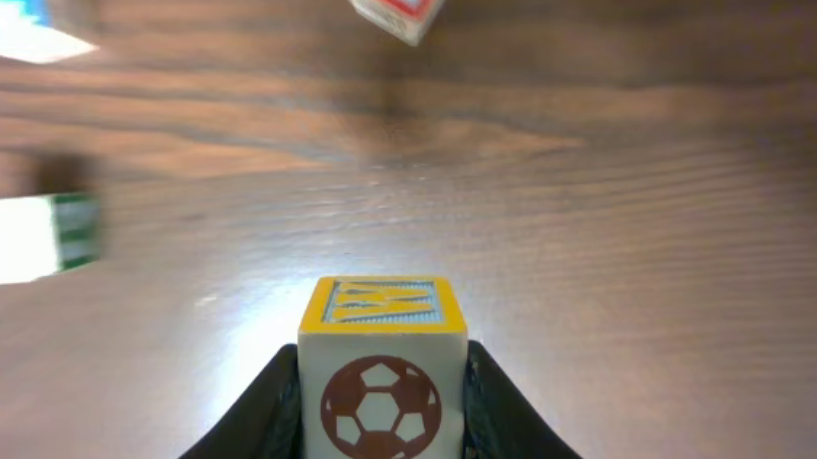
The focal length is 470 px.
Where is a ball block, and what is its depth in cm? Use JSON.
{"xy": [19, 240], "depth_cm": 17.1}
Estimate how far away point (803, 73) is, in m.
0.181
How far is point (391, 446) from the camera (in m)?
0.082
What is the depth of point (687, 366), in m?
0.195
